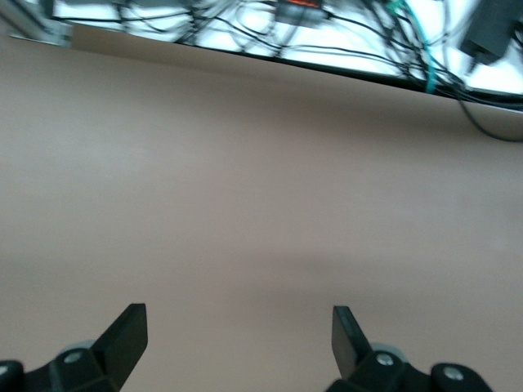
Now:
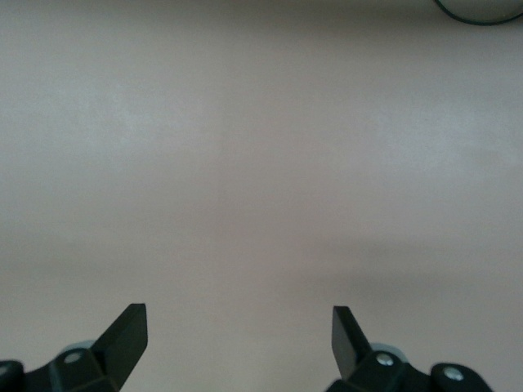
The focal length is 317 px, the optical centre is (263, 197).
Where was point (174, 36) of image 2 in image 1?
[224, 128]
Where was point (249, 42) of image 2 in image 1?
[297, 139]
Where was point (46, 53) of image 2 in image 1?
[93, 135]
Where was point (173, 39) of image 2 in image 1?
[223, 131]
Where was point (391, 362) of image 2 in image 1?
on the gripper
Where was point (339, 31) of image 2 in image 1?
[382, 135]
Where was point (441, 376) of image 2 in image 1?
on the gripper
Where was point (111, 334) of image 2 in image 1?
on the gripper
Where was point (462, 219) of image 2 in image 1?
[490, 320]
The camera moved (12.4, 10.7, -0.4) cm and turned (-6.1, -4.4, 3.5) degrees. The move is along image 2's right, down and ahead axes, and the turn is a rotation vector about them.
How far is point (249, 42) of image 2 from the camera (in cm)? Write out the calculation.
Match in image 1: (297, 139)
Lens distortion: small
Without the rotation = (297, 139) rotated by (6.1, 4.4, -3.5) degrees = (318, 100)
Disparity in x = 318 - 249 = 69 px
Pixels from centre = 318 - 263 = 55 px
Depth = (focal length · move right - pixels from centre · move ahead) / disparity = (317 · 12.4 - 55 · (-0.4)) / 69 = (3930.8 - (-22)) / 69 = 3952.8 / 69 = 57.3 cm
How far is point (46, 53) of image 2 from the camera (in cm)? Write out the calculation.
Match in image 1: (93, 135)
Lens distortion: small
Without the rotation = (93, 135) rotated by (6.1, 4.4, -3.5) degrees = (115, 112)
Disparity in x = 115 - 46 = 69 px
Pixels from centre = 115 - 263 = -148 px
Depth = (focal length · move right - pixels from centre · move ahead) / disparity = (317 · 12.4 - (-148) · (-0.4)) / 69 = (3930.8 - 59.2) / 69 = 3871.6 / 69 = 56.1 cm
